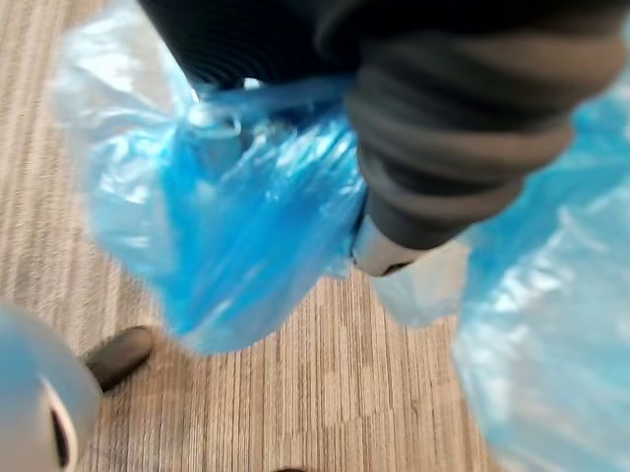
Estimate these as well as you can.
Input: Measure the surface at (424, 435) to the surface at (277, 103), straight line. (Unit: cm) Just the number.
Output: 95.5
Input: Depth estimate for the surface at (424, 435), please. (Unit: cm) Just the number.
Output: 79.8
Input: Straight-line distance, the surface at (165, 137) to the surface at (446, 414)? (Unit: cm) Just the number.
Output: 102.0
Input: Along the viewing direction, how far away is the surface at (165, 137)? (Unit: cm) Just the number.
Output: 7.8
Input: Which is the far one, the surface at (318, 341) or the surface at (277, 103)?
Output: surface at (318, 341)
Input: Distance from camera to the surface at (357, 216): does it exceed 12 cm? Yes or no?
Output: no
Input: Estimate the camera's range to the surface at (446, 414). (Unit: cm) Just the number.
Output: 85.8
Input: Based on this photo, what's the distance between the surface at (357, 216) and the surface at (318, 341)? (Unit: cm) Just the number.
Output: 63.5
